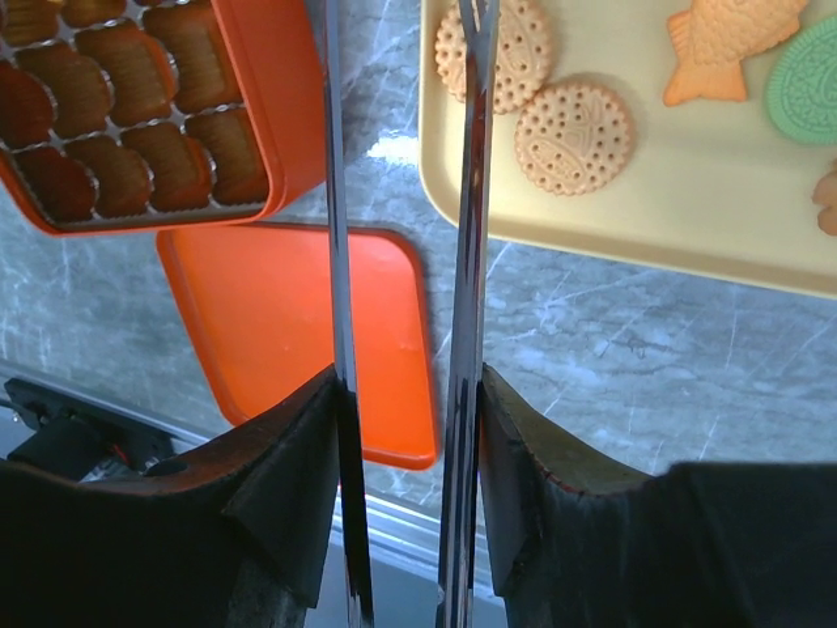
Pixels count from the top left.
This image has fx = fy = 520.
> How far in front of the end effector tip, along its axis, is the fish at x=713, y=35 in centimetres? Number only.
10.8
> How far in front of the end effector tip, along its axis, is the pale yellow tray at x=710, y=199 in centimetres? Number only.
9.7
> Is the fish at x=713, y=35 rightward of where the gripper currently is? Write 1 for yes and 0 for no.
1
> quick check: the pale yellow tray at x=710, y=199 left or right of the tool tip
right
